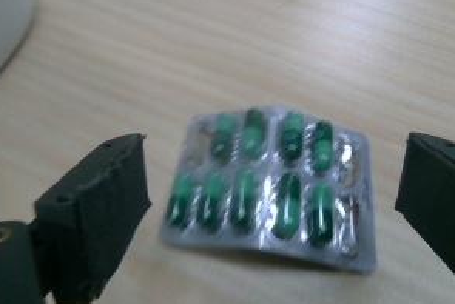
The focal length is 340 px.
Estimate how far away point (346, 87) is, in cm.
16.5
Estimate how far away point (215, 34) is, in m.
0.18
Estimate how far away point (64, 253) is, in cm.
6.2
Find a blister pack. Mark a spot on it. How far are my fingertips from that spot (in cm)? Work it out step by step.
Where the fingertips would meet: at (268, 145), depth ≈ 11.2 cm
Blister pack: at (270, 195), depth ≈ 11.8 cm
Forward = object depth − fingertip depth = 11.8 − 11.2 = 0.6 cm
Right of the fingertips ≈ 0.1 cm
Down from the fingertips ≈ 1.8 cm
Distance = √(forward² + right² + down²) = √(0.6² + 0.1² + 1.8²) = 1.9 cm
